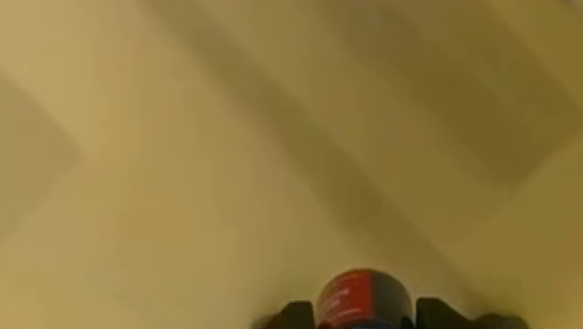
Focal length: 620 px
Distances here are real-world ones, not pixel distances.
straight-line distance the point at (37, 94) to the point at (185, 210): 0.043 metres
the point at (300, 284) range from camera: 0.144 metres
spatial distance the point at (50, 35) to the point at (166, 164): 0.038 metres
